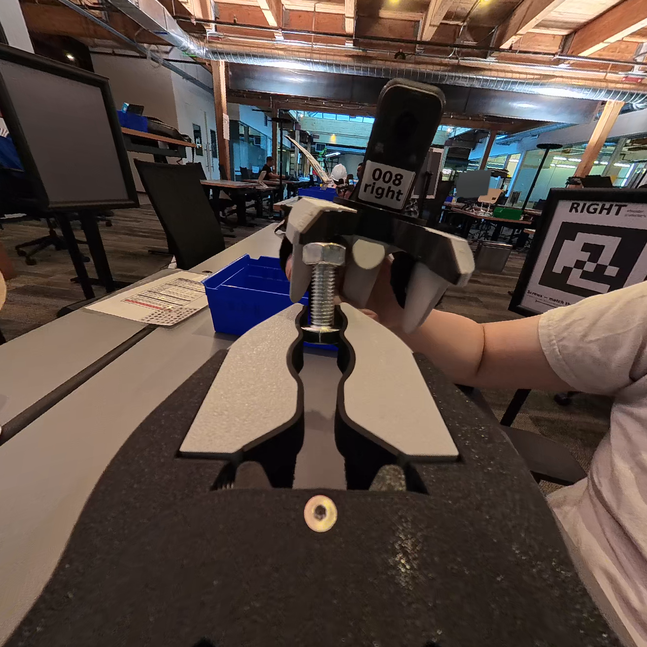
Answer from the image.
pixel (242,48) z-depth = 4.50m
pixel (137,154) depth estimate = 4.71m
depth at pixel (604,299) = 0.30m
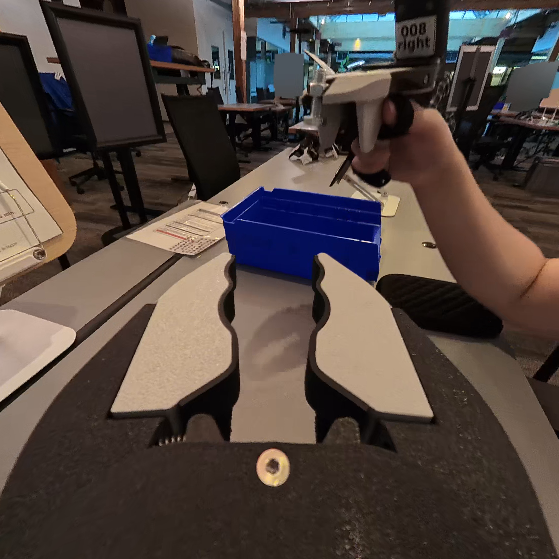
pixel (504,188) z-depth = 3.51m
pixel (172,363) depth estimate = 0.07m
depth at pixel (219,155) = 1.37m
